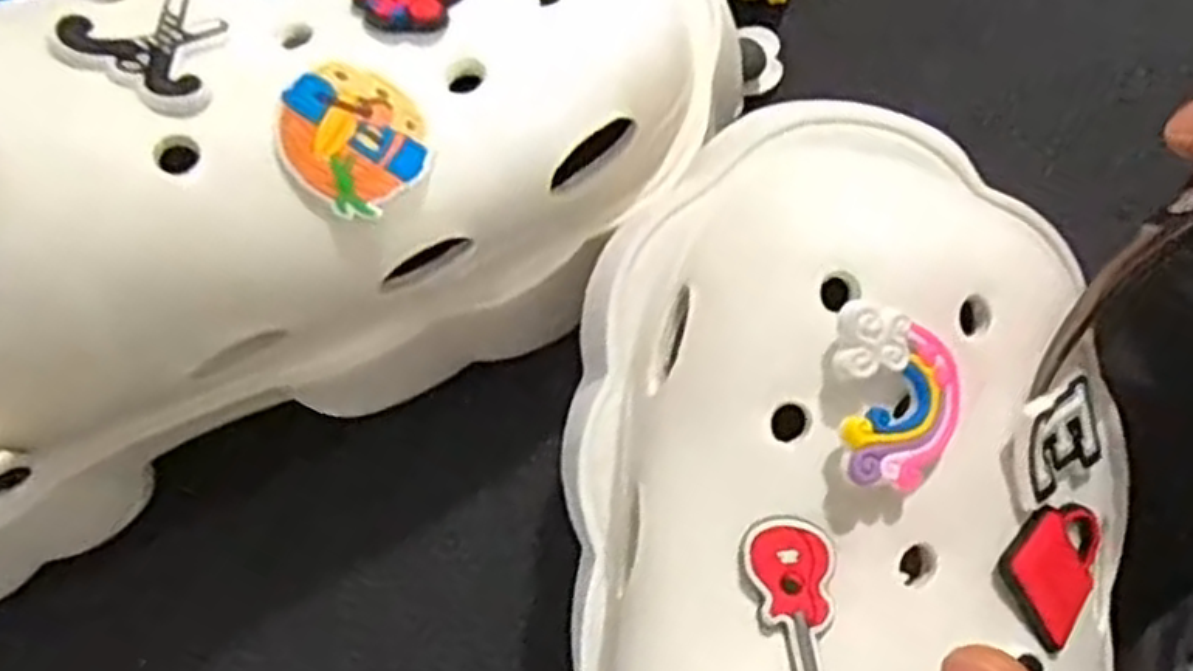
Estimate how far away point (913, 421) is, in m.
0.167
